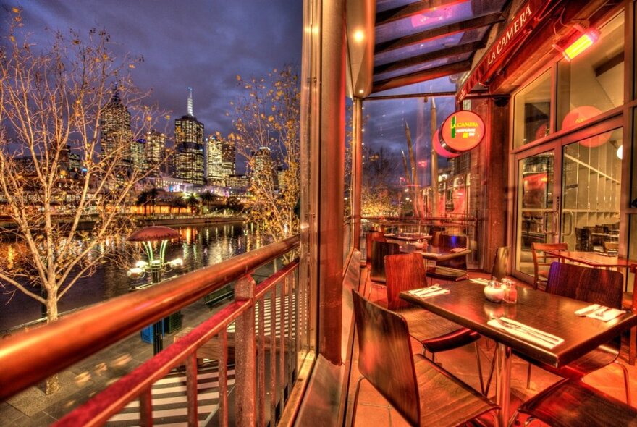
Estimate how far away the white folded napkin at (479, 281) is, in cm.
237.5
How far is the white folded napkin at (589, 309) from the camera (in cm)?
172.1
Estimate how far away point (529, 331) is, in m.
1.43
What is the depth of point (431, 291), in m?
2.10
